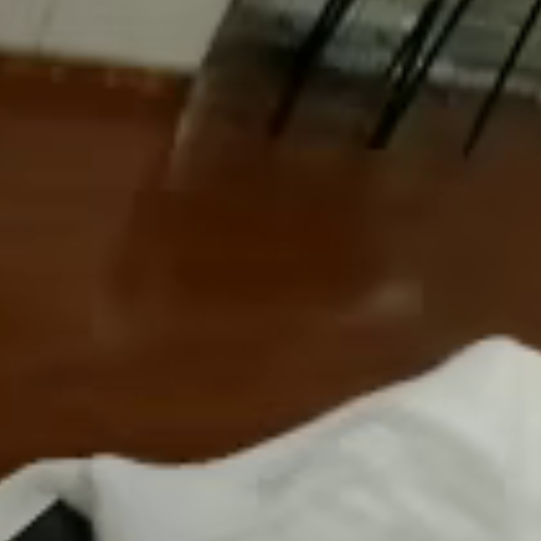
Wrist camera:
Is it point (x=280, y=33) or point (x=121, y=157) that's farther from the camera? Point (x=280, y=33)
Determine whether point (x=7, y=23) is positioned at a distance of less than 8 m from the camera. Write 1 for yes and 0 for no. 1
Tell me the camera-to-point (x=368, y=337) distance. 3.19 m
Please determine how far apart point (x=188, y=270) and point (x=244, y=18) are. 1.16 m
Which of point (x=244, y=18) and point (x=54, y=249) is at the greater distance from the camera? Point (x=244, y=18)
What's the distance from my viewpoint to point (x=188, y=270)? 3.05 m
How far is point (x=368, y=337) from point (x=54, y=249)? 0.86 m
